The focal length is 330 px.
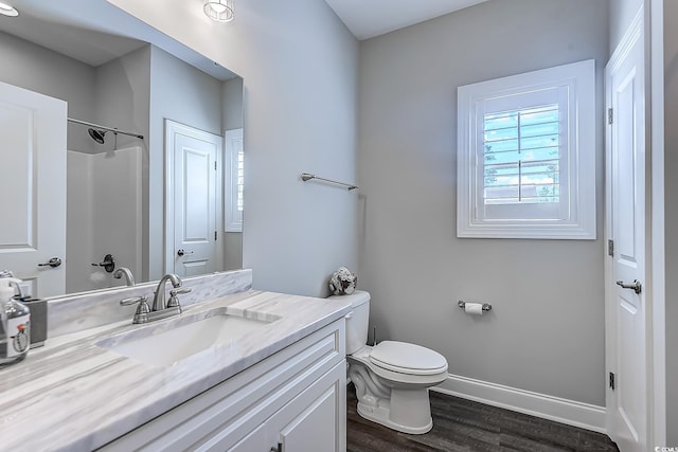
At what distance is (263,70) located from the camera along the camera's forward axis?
5.56ft

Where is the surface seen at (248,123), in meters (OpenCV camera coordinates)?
(-0.45, -0.51, 1.61)

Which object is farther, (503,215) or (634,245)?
(503,215)

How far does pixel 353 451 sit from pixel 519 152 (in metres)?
1.99

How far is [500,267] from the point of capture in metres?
2.15

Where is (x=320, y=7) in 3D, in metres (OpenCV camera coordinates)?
(-0.12, -1.43, 2.15)

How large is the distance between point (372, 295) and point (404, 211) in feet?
2.35

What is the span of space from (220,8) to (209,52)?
0.58ft

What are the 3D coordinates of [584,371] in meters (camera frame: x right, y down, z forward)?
(1.45, 0.86, 1.94)

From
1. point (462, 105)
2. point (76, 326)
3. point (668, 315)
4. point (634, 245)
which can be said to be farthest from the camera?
point (462, 105)

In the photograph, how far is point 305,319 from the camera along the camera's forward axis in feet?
3.62

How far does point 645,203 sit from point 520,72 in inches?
47.6

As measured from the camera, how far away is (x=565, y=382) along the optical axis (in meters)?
1.98

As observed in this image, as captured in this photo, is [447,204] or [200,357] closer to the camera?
[200,357]

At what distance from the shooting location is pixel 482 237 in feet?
7.16

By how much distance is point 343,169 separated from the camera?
2.44 metres

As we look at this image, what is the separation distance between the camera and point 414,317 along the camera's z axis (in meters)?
2.42

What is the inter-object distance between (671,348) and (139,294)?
1.83m

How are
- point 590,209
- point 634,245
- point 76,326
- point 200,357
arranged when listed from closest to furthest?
point 200,357, point 76,326, point 634,245, point 590,209

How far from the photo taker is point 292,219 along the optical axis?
6.24ft

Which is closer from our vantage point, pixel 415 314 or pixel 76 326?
pixel 76 326

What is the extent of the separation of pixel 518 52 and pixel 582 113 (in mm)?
568

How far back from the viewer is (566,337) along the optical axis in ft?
6.49
